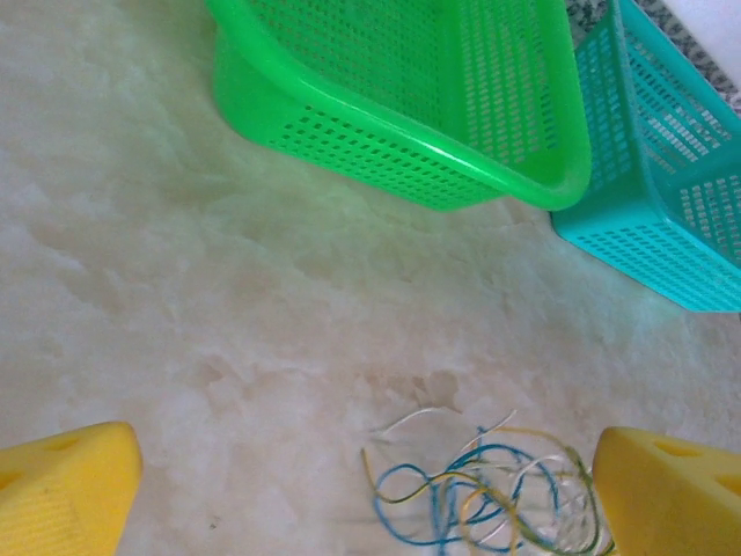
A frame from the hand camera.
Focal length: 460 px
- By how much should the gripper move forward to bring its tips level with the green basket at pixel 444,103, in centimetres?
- 34.6 centimetres
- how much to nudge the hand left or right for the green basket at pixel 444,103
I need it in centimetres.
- right 6.6 centimetres
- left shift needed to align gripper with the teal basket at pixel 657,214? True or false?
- false
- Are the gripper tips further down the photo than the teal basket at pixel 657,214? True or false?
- true
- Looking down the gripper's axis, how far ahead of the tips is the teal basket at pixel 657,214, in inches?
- 10.3 inches
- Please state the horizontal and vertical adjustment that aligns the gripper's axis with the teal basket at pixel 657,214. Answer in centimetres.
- right 22.0 centimetres and down 3.3 centimetres
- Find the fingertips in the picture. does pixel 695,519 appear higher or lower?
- lower
